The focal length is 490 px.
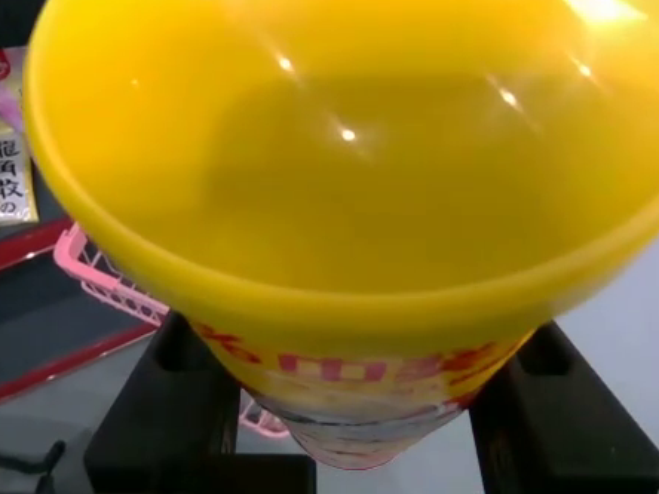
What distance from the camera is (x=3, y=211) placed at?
69.5 centimetres

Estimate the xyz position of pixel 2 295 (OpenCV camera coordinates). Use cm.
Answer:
(-72.4, 10.9, 104.2)

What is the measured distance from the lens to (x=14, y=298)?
104.3cm

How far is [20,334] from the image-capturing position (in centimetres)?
102.0

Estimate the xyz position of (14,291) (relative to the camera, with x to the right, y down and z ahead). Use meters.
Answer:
(-0.700, 0.099, 1.047)

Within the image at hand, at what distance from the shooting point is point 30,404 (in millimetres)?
1057

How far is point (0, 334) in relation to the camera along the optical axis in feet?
3.332

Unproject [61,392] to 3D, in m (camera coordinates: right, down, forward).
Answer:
(-0.608, 0.330, 1.076)

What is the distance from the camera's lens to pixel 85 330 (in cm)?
103.9

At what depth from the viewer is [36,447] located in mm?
1036

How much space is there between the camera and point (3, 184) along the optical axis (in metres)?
0.707

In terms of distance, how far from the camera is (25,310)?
103.7 centimetres

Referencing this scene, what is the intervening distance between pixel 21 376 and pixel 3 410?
120mm
